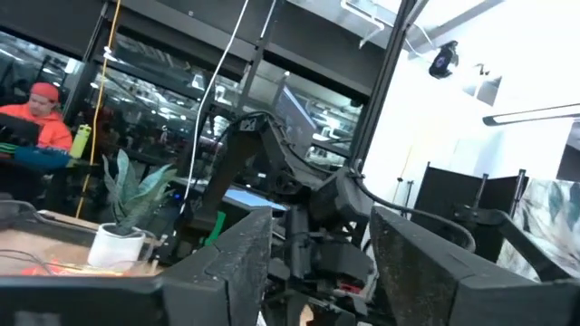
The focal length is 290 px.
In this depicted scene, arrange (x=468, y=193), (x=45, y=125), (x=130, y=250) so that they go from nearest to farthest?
(x=130, y=250), (x=45, y=125), (x=468, y=193)

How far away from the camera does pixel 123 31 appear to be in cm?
299.2

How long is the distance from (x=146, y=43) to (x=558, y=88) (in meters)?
4.111

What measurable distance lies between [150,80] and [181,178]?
8.055 feet

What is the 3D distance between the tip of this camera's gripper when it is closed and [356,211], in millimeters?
255

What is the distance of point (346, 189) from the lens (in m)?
0.367

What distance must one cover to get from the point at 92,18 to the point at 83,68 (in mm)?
486

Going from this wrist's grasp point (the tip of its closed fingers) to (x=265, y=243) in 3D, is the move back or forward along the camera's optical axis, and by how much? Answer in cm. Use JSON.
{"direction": "back", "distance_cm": 2.2}

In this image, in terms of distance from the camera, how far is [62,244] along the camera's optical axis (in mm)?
634

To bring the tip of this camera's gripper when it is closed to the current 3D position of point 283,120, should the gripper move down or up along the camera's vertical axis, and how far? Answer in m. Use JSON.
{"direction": "up", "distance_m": 0.202}

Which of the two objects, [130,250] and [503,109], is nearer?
[130,250]

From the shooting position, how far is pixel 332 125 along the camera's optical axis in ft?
13.069

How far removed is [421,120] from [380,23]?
1232 mm

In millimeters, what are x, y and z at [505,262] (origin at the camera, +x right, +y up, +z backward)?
(1624, -736, -2217)

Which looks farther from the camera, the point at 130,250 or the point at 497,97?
the point at 497,97

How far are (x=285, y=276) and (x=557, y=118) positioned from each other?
131.84 inches

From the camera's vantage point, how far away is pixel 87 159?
2.221 m

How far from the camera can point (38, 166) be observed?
164.1 cm

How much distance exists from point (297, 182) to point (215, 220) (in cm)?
38.1

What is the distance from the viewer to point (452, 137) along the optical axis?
135.45 inches

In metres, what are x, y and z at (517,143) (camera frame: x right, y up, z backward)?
(2.197, 0.218, -2.832)

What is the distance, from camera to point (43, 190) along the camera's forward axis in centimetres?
183.7

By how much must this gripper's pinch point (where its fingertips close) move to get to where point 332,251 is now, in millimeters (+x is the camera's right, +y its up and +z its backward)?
(36, -82, -236)

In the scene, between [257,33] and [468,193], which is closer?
[468,193]

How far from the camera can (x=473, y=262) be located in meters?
0.065

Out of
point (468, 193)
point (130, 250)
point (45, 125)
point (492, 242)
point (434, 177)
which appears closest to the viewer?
point (130, 250)

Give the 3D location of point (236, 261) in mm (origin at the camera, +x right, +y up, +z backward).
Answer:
(-13, -21, -65)
